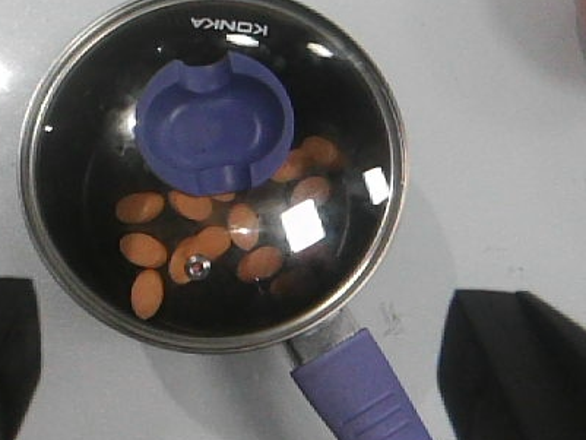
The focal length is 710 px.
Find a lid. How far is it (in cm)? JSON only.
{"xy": [214, 142], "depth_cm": 27.3}
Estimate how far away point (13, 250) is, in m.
0.391
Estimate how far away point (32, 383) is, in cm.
10.4
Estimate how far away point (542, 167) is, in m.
0.404
